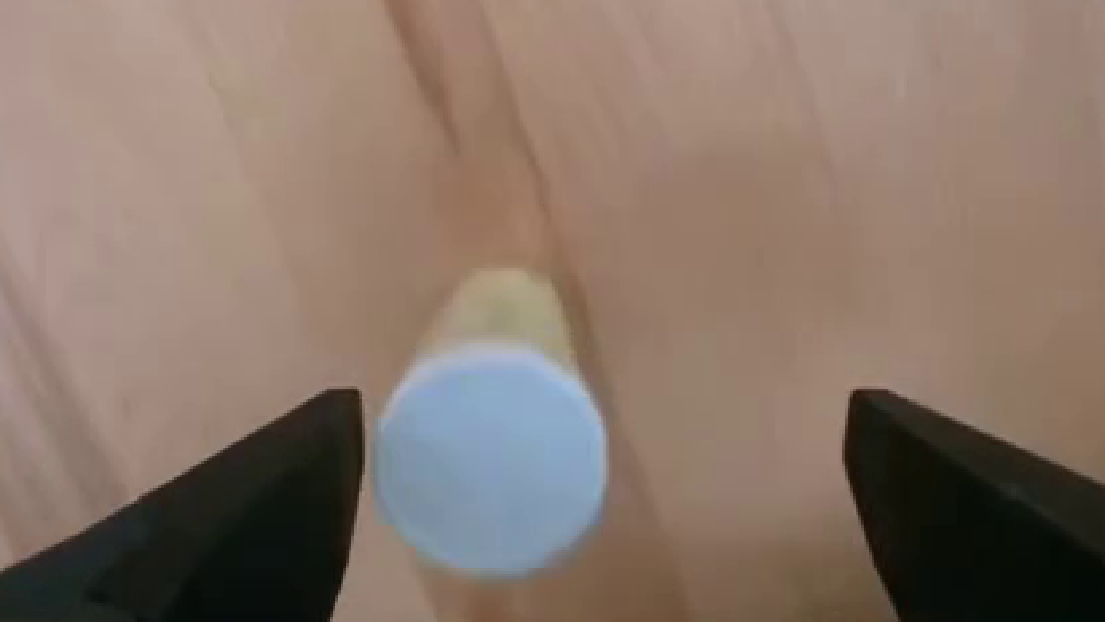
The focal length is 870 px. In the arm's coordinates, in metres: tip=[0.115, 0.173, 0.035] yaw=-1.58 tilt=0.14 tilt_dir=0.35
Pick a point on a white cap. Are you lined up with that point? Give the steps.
White cap: pixel (494, 454)
Going straight down, the gripper lands at: (621, 328)
Error right in the picture ≈ -0.016 m
Error up in the picture ≈ 0.003 m
Picture right, in the arm's axes = (cos(yaw), sin(yaw)) = (cos(-1.58), sin(-1.58)) = (-0.009, -1.000)
Picture up, in the arm's axes = (-sin(yaw), cos(yaw)) = (1.000, -0.009)
Move = error right * picture right + error up * picture up = -0.016 * (-0.009, -1.000) + 0.003 * (1.000, -0.009) = (0.003, 0.016) m
New position = tip + move = (0.115, 0.173) + (0.003, 0.016) = (0.118, 0.189) m
Length of the move = sqrt(0.003^2 + 0.016^2) = 0.016 m
Lined up (within 0.02 m)? 0.016 < 0.02, so yes
